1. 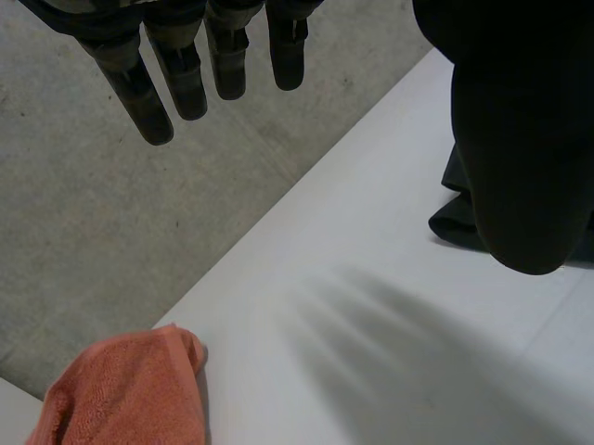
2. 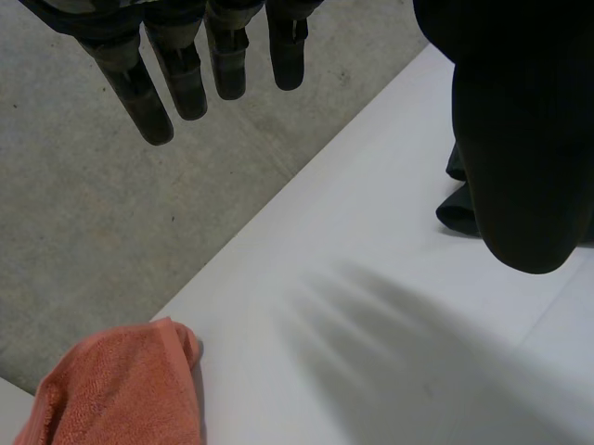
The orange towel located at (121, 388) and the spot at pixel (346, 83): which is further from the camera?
the spot at pixel (346, 83)
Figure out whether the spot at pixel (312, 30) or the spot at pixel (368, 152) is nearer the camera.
the spot at pixel (368, 152)
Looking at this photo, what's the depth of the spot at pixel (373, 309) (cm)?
26.9 centimeters
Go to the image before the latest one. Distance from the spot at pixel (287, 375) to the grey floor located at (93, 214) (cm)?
46.4 centimeters
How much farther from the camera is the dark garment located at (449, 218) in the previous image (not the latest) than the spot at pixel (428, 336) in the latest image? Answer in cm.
6.3 centimeters
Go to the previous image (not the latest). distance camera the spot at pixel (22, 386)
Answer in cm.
59.1 centimeters
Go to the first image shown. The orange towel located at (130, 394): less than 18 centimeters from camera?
nope
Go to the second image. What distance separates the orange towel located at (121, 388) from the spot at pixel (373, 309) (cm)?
21.7 centimeters
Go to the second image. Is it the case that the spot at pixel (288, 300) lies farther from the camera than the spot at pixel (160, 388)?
yep
